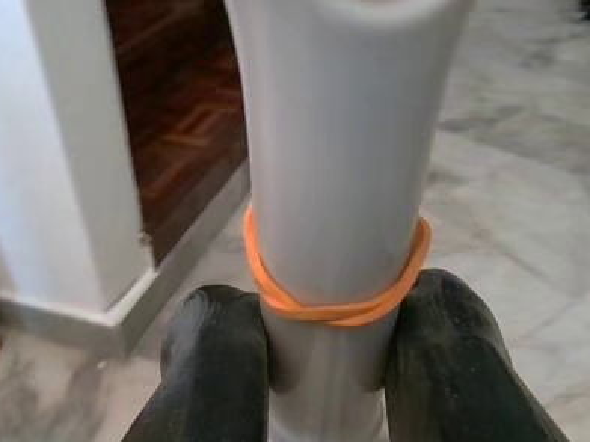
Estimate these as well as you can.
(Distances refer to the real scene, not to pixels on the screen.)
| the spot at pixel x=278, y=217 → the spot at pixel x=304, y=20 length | 22 millimeters |
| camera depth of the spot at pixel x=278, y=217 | 71 millimeters |
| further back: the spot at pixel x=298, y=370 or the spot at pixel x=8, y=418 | The spot at pixel x=8, y=418 |
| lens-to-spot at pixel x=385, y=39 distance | 69 millimeters |
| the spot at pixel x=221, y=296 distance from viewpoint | 90 millimeters |
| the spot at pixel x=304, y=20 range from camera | 69 millimeters |
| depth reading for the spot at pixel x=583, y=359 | 1084 millimeters |
